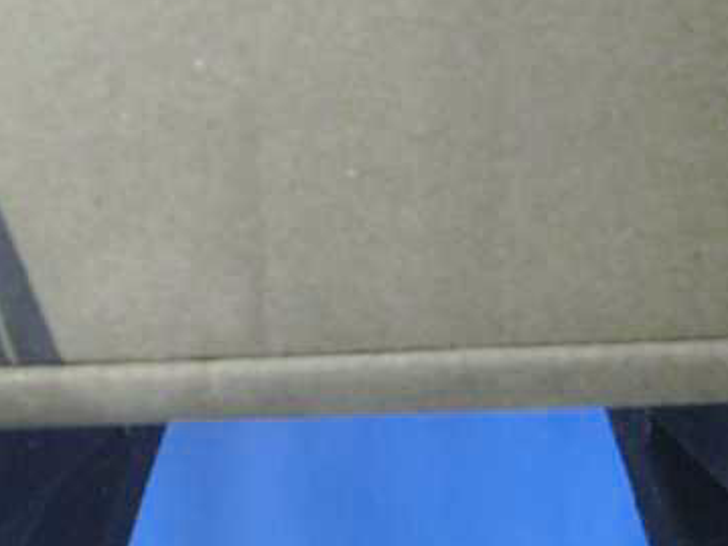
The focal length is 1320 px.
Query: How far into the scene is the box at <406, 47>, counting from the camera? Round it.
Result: 0.08 m
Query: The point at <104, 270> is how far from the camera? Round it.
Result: 0.09 m
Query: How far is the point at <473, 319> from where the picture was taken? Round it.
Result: 0.09 m
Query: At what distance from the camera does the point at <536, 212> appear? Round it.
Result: 0.09 m
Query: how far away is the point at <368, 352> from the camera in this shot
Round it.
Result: 0.09 m
